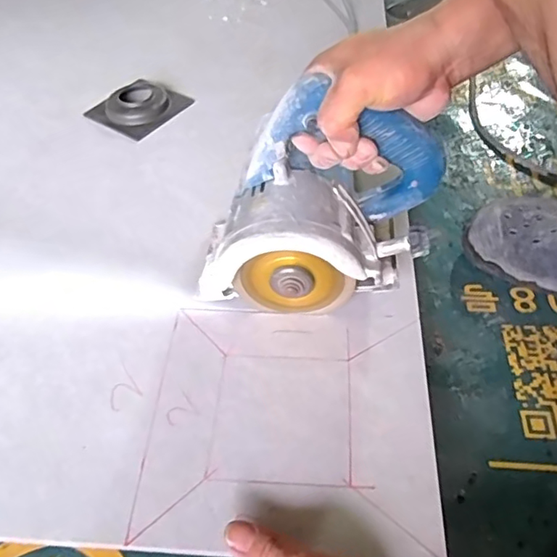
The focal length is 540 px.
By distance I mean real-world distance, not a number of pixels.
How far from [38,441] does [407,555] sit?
0.894 ft

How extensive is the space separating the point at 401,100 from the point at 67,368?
32.8cm

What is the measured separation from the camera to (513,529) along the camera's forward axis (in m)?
0.399

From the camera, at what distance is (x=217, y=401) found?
16.35 inches

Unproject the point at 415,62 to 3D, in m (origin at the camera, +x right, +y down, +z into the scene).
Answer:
(0.087, -0.138, 0.345)

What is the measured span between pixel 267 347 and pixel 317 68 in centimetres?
21.9

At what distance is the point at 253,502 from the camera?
1.208 ft

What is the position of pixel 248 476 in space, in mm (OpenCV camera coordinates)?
(-21, 138, 379)

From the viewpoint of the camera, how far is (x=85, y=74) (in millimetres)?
736

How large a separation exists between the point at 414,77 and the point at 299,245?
0.135 metres

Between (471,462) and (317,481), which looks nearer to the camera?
(317,481)

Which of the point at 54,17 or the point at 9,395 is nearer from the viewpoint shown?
the point at 9,395

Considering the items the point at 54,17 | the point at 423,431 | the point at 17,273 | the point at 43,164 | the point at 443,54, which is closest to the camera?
the point at 443,54

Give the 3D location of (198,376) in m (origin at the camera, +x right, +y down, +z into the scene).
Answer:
(-0.064, 0.078, 0.432)

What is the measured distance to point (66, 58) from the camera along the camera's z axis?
0.764 meters

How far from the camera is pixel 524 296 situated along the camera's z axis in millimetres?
536

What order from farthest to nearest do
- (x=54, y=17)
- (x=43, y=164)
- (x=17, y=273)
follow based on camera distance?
1. (x=54, y=17)
2. (x=43, y=164)
3. (x=17, y=273)

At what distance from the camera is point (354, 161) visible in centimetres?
39.5

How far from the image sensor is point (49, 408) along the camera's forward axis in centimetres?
42.0

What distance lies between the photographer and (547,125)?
71.0 centimetres

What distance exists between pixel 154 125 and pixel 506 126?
461 millimetres

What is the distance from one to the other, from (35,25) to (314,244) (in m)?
0.695

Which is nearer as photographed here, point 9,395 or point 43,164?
point 9,395
